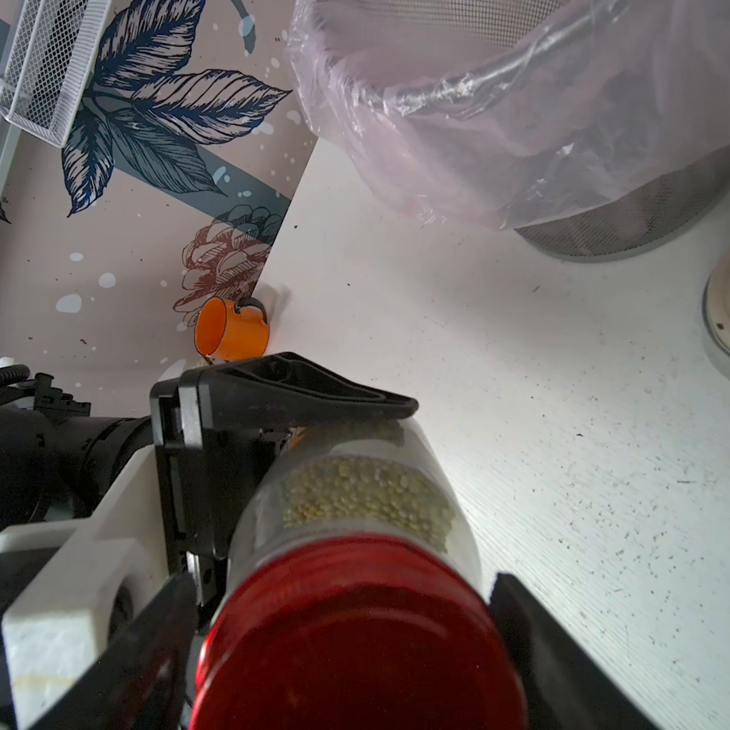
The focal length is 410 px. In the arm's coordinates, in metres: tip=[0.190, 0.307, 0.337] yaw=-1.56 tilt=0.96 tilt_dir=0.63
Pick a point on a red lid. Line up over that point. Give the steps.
Red lid: pixel (359, 640)
Where the gripper would land: (341, 594)
Error right in the image ≈ 0.019 m
Error up in the image ≈ 0.000 m
Image right, in the arm's axes = (cos(yaw), sin(yaw)) = (cos(-1.56), sin(-1.56)) = (0.011, -1.000)
Image up, in the arm's axes = (-sin(yaw), cos(yaw)) = (1.000, 0.011)
Move = error right × image right + error up × image up = 0.019 × (0.011, -1.000) + 0.000 × (1.000, 0.011) = (0.000, -0.019) m
New position = tip + move = (0.190, 0.307) + (0.000, -0.019) = (0.190, 0.288) m
Distance to move = √(0.000² + (-0.019)²) = 0.019 m
Already lined up (within 0.02 m)? 0.019 < 0.02, so yes
